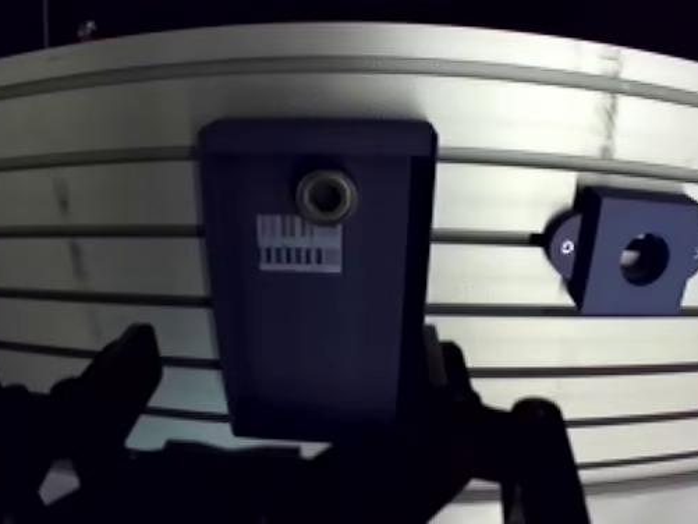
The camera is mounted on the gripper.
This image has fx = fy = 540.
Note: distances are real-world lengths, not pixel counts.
- Find the distance between the spot at (562, 225) and the spot at (564, 322). No need to be exact.
- 8 cm
- What's the distance from my viewpoint to the spot at (659, 393)? No need to be exact.
- 36 cm
- Can you tell how far the spot at (187, 124) is from the camera? No need to be exact.
- 30 cm
- What is the true 3D distance from the spot at (375, 250) to the spot at (187, 124)? No need to be exact.
- 13 cm
